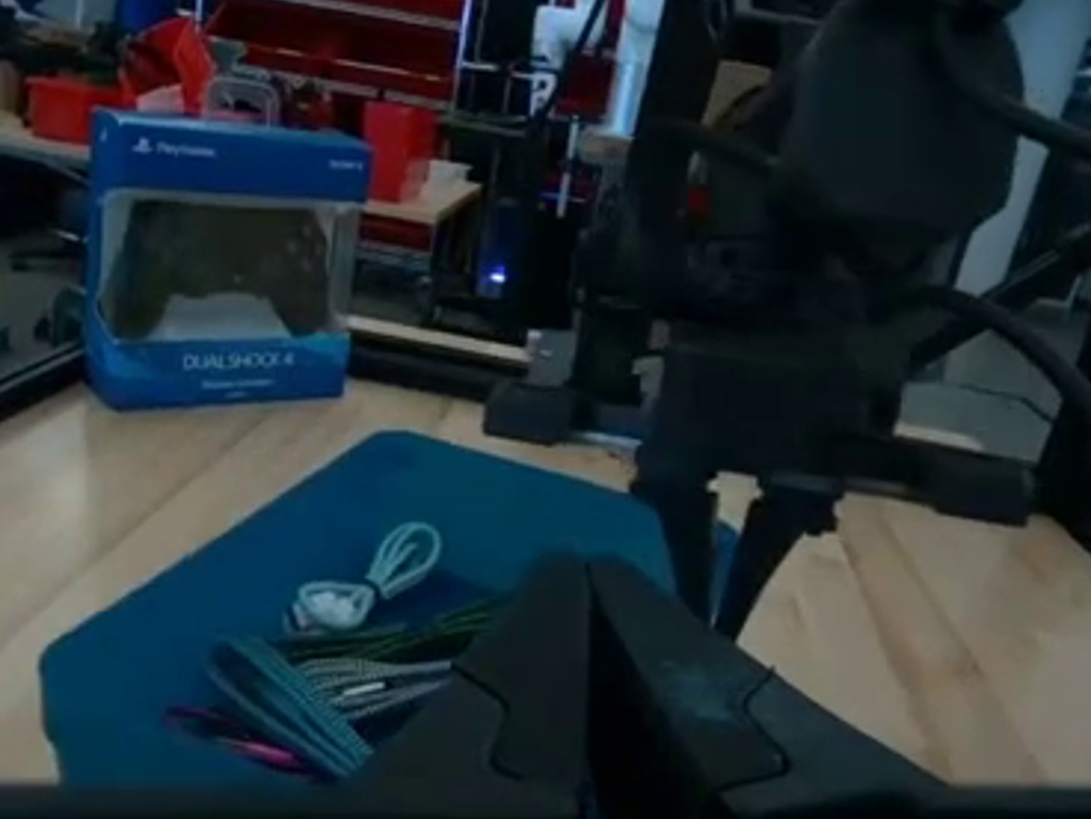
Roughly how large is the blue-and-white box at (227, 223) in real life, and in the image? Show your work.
Actual span: about 18.3 cm
Edges: (220, 403), (232, 124)
Apparent span = sqrt((232 - 220)^2 + (403 - 124)^2) = 279 px
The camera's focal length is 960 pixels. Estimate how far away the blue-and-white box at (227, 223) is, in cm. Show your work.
Depth = focal length * actual span / apparent span = 960 * 18.3 / 279 = 63.0 cm
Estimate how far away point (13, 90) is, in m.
2.460
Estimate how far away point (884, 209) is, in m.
0.248
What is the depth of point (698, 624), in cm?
8.6
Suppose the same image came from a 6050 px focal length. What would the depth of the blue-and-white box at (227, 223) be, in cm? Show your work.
Depth = focal length * actual span / apparent span = 6050 * 18.3 / 279 = 396.8 cm
